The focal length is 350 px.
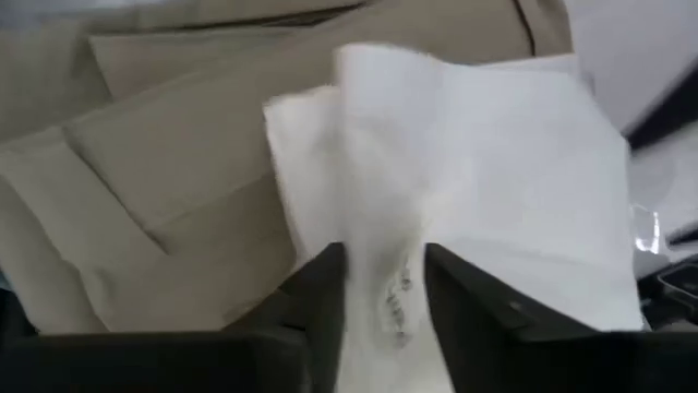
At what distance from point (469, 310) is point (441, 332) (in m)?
0.021

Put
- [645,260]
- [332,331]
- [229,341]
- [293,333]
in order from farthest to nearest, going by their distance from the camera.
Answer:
[645,260] > [332,331] > [293,333] > [229,341]

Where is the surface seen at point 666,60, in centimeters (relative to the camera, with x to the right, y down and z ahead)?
(26.5, -11.8, 29.4)

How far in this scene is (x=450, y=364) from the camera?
0.276 ft

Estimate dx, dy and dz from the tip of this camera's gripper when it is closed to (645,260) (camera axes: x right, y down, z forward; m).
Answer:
(0.257, 0.035, 0.209)

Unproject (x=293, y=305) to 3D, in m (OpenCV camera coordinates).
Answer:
(-0.011, 0.020, 0.067)

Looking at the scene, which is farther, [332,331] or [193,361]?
[332,331]

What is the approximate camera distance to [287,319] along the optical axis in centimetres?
6.2

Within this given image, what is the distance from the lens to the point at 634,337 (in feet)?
0.115

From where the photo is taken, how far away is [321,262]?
9.0cm

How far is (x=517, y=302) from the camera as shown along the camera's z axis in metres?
0.067

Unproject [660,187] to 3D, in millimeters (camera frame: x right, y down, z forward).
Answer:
(270, -12, 306)

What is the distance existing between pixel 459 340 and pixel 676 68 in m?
0.364

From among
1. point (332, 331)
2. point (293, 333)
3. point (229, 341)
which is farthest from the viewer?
point (332, 331)

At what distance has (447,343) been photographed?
8.6cm

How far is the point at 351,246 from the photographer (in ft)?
0.392

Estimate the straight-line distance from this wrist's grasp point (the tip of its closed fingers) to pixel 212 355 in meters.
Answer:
0.078

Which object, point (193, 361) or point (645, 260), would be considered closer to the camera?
point (193, 361)

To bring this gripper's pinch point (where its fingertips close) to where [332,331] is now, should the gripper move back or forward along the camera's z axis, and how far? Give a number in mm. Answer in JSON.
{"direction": "back", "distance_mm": 31}

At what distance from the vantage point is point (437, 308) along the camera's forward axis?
0.301 feet

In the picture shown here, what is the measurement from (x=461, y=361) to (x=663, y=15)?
0.359m

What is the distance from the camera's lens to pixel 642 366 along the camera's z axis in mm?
35

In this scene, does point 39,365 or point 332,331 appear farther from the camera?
point 332,331

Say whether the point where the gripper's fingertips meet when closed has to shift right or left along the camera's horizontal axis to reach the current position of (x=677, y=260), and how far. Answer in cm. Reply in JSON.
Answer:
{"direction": "right", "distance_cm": 29.4}
